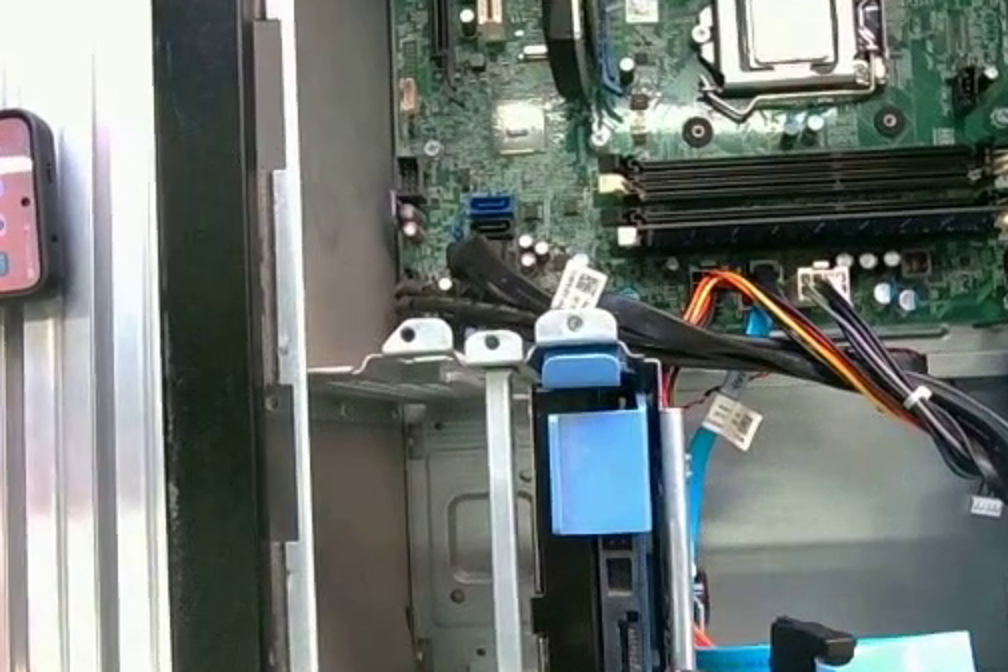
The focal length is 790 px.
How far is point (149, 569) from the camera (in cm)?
33.5
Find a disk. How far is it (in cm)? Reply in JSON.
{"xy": [601, 465], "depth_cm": 17.1}
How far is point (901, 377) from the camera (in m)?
0.252
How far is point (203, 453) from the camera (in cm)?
15.6
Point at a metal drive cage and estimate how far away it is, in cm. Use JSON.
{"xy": [431, 357], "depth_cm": 17.9}
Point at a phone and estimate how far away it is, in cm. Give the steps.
Pixel: (1, 207)
Endpoints: (6, 297), (7, 111)
Size in pixels = sqrt((7 - 6)^2 + (297 - 111)^2) = 186 px
Physical size ≈ 7.8 cm
Depth = focal length * physical size / size in pixels = 790 * 7.8 / 186 = 33.1 cm
